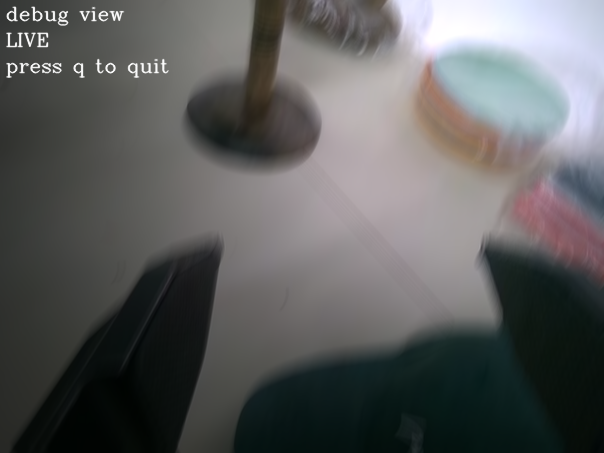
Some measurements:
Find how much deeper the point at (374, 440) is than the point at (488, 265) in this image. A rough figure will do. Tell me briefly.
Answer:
Estimated 5 inches.
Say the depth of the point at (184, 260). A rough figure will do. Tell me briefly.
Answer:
About 3 inches from the camera.
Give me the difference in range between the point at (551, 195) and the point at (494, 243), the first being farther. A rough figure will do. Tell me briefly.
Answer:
By about 13 inches.
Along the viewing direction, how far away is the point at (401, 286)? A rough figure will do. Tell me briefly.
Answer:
About 15 inches.
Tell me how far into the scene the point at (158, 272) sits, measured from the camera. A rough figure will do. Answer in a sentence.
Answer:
That's 3 inches.
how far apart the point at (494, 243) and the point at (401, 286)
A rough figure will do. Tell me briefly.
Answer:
Around 11 inches, point to point.
